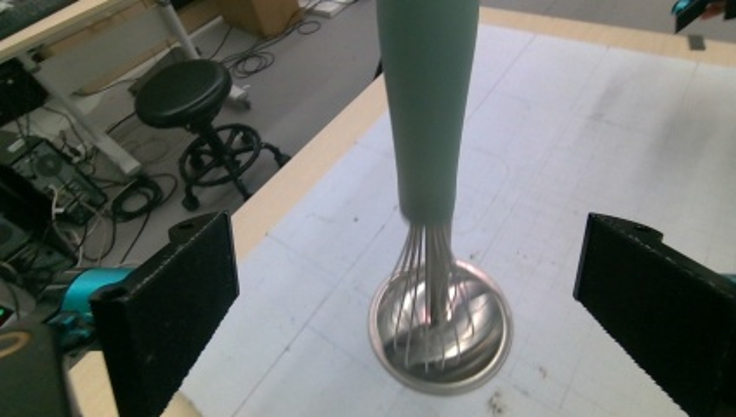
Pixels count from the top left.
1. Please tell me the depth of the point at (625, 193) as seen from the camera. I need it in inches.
~18 in.
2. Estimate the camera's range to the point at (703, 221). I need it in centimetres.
~42 cm.
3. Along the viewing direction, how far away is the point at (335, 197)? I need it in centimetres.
~53 cm.
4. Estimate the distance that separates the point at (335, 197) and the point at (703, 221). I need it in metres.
~0.44 m.
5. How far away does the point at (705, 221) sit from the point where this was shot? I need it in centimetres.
~42 cm.
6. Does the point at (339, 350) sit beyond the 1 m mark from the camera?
No.
